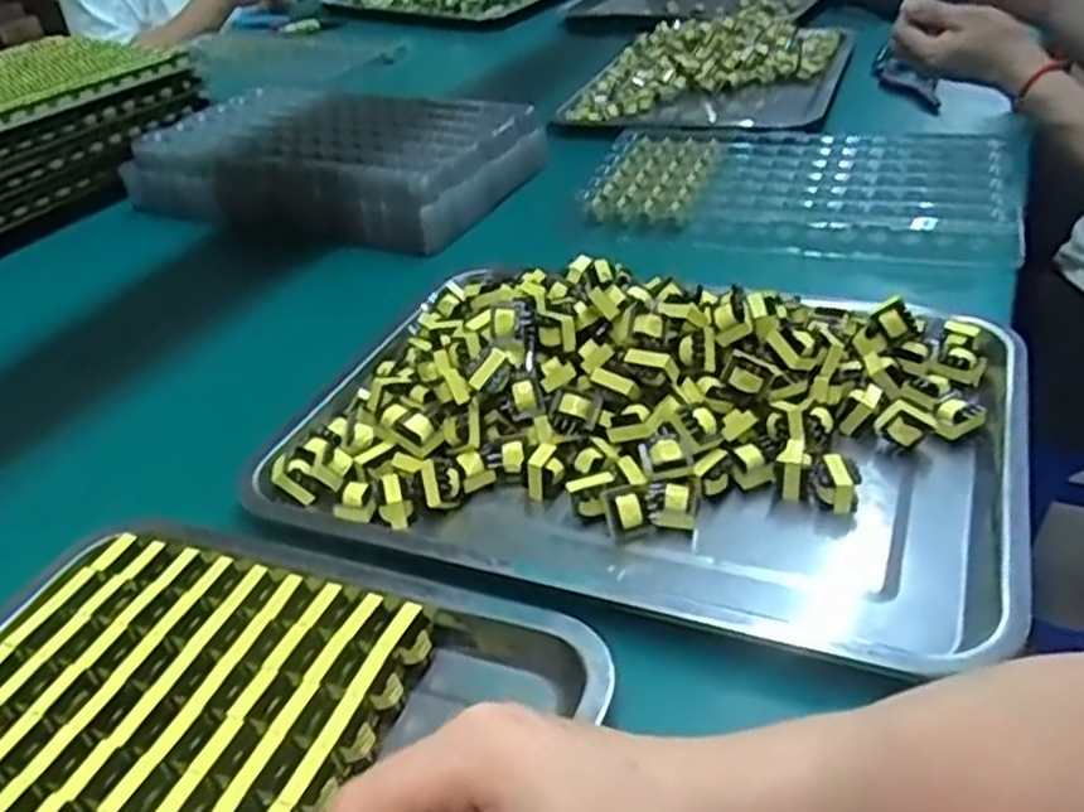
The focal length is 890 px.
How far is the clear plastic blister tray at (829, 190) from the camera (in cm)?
78.0
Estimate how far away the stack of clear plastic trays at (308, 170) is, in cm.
89.0
